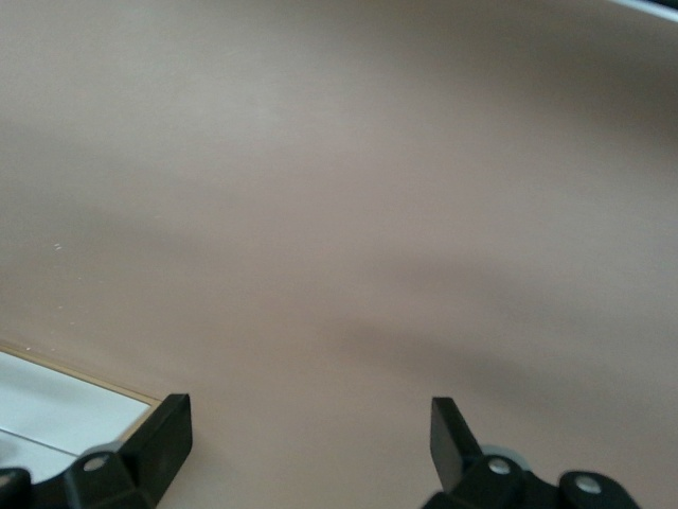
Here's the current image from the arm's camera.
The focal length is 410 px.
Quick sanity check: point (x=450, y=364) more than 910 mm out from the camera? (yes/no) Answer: no
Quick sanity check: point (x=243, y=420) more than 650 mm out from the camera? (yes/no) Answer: no
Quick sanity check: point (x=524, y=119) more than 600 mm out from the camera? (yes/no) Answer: no
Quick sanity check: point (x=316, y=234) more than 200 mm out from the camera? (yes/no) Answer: yes
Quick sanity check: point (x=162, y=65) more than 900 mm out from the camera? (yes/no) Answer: no
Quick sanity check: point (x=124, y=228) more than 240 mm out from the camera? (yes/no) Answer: yes
